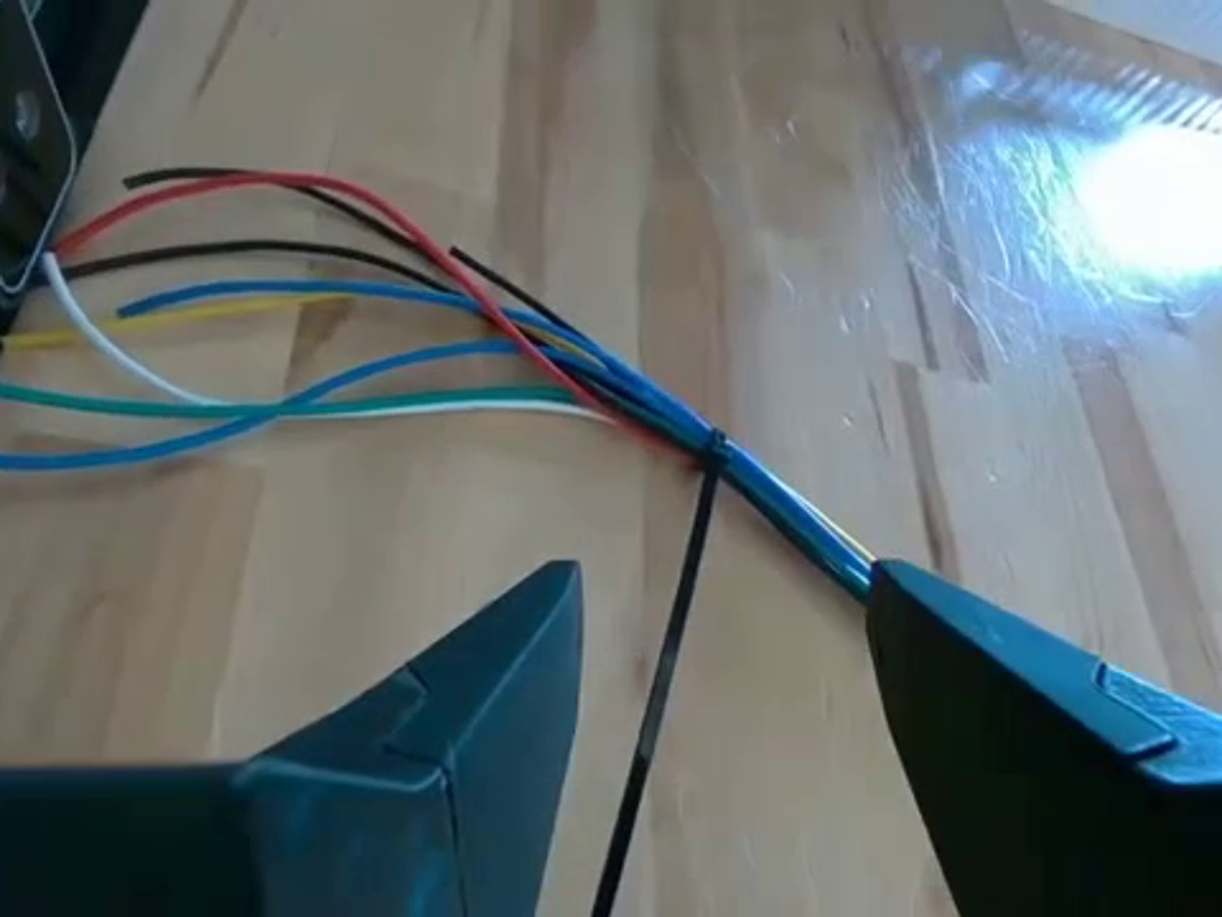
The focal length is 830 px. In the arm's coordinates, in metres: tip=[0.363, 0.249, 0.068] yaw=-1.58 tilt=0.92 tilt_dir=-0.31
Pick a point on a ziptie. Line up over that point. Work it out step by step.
Ziptie: at (670, 625)
Spot straight below the gripper: (569, 724)
Gap right in the picture ≈ 0.024 m
Gap up in the picture ≈ 0.025 m
Picture right, in the arm's axes = (cos(yaw), sin(yaw)) = (cos(-1.58), sin(-1.58)) = (-0.009, -1.000)
Picture up, in the arm's axes = (-sin(yaw), cos(yaw)) = (1.000, -0.009)
Move = gap right × picture right + gap up × picture up = 0.024 × (-0.009, -1.000) + 0.025 × (1.000, -0.009) = (0.025, -0.024) m
Target = tip + move = (0.363, 0.249) + (0.025, -0.024) = (0.388, 0.225) m
Length of the move = √(0.025² + (-0.024)²) = 0.035 m
Already lined up (within 0.02 m)? 0.035 ≥ 0.02, so no
